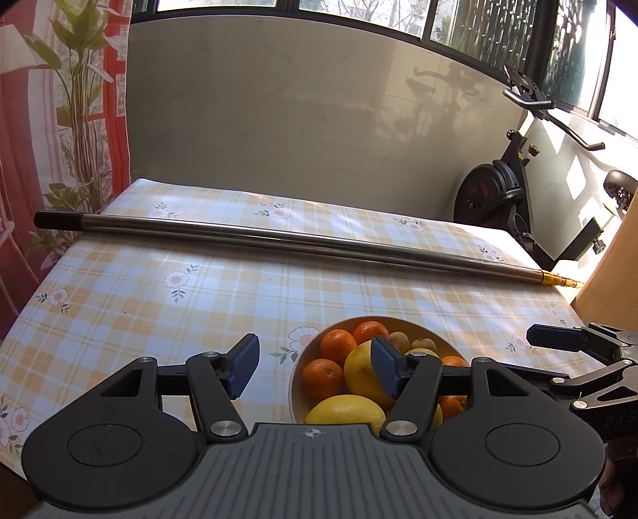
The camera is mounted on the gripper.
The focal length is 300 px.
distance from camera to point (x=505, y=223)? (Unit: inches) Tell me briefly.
Seen from the camera, point (x=505, y=223) lies at a depth of 43 inches.
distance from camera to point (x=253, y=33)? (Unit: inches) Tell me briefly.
Seen from the camera, point (x=253, y=33) lies at a depth of 41 inches.
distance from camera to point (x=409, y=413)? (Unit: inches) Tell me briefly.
Seen from the camera, point (x=409, y=413) lies at a depth of 3 inches.
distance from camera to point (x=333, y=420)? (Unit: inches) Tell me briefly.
Seen from the camera, point (x=333, y=420) lies at a depth of 8 inches.
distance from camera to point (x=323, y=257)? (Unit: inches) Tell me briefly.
Seen from the camera, point (x=323, y=257) lies at a depth of 17 inches.
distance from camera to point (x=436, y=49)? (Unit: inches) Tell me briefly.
Seen from the camera, point (x=436, y=49) lies at a depth of 44 inches.
